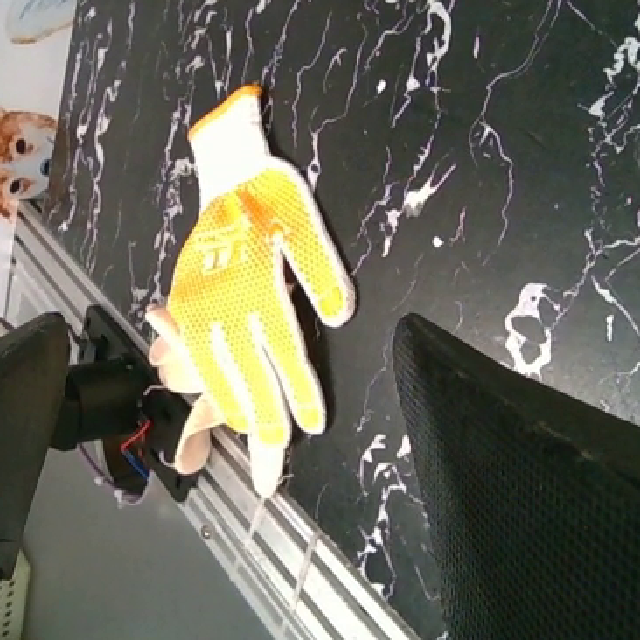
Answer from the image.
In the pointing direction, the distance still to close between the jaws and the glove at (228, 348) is 15 cm.
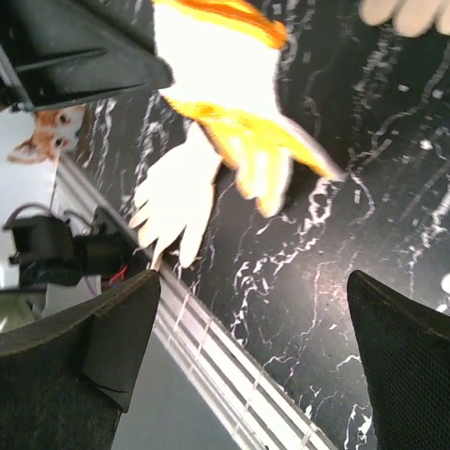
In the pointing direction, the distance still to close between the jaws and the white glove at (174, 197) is 25 cm.
